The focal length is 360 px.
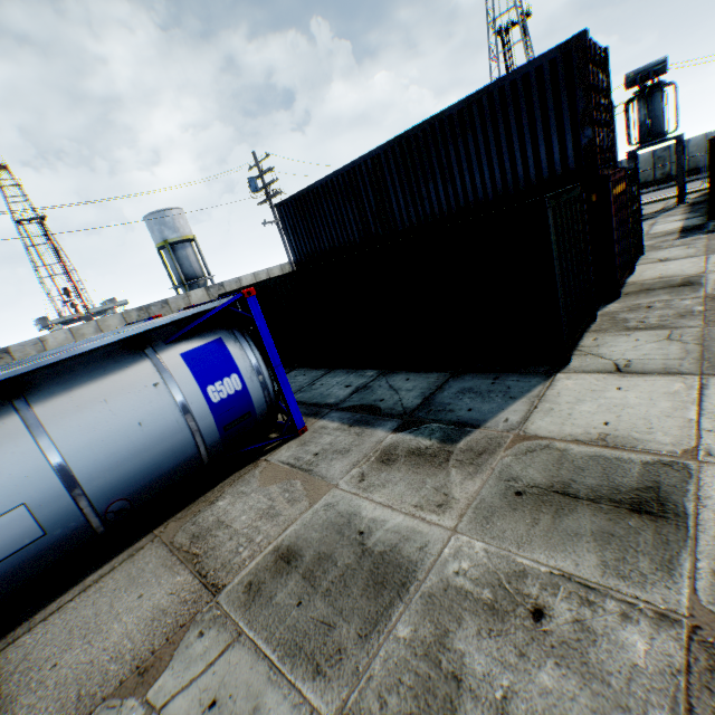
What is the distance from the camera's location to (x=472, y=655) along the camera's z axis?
277 cm

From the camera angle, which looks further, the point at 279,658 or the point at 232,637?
the point at 232,637

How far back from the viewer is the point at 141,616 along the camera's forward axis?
13.4ft

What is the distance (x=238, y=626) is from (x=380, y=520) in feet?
5.98

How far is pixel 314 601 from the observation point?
3611 mm

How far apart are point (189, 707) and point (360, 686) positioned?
4.96ft

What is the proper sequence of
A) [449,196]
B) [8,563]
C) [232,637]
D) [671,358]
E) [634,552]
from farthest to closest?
[449,196], [671,358], [8,563], [232,637], [634,552]

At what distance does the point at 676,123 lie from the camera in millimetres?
19562

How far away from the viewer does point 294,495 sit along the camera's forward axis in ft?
17.7

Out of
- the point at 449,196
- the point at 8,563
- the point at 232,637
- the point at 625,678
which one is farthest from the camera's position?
the point at 449,196

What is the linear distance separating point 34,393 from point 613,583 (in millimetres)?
6711

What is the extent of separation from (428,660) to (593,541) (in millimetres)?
1851

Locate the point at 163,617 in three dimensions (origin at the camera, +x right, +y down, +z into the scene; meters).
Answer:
(-2.16, 2.90, 3.99)

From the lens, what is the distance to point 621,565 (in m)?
3.06

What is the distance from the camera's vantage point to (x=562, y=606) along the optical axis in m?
2.90

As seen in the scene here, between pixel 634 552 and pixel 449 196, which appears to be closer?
pixel 634 552

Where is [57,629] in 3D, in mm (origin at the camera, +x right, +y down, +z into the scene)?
(-3596, 3261, 4285)

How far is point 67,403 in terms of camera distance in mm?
4770

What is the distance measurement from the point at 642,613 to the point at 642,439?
2.31 metres

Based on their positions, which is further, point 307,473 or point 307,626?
point 307,473

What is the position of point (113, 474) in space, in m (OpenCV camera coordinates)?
(-3.40, 1.63, 4.98)

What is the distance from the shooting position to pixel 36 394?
184 inches

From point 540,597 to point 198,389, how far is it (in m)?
5.21
